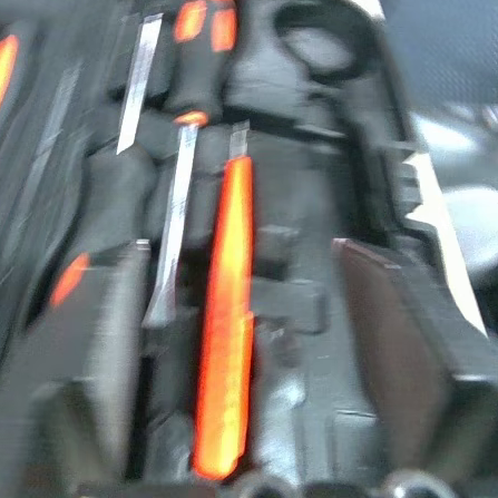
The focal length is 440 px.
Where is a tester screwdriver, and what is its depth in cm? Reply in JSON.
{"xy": [223, 310], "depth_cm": 13.2}
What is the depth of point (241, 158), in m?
0.164
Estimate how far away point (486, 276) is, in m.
0.379
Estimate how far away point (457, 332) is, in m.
0.065
